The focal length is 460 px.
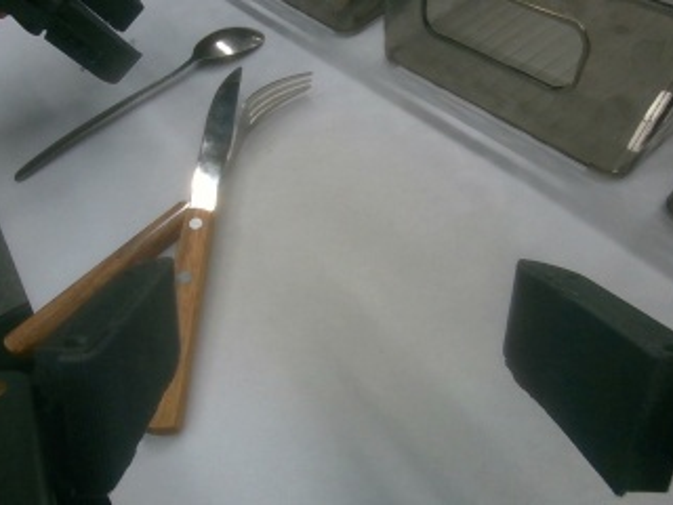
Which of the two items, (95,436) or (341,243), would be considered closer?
(95,436)

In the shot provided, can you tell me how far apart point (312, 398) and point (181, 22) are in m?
0.297

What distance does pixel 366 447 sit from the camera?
0.527ft

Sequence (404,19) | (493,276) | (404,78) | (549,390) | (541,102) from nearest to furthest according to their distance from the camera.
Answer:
(549,390), (493,276), (541,102), (404,19), (404,78)

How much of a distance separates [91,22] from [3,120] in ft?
0.426

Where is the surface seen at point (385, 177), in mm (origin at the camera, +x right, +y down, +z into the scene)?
(24, -37, 229)

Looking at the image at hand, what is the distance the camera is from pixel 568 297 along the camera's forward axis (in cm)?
8.3

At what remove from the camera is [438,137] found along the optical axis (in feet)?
0.788

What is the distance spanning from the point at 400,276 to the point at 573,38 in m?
0.114

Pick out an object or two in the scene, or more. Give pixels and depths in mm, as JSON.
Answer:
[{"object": "knife", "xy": [198, 243], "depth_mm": 196}]

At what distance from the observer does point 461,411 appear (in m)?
0.165

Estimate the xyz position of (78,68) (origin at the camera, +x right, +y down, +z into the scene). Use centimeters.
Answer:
(-18.4, -13.1, 31.0)

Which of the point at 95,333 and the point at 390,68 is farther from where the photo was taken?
the point at 390,68

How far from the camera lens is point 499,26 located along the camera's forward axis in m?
0.207

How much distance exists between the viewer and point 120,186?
0.243m

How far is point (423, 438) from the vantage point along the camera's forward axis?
161mm

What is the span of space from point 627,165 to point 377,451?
162 mm

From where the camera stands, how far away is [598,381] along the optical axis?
0.077 m
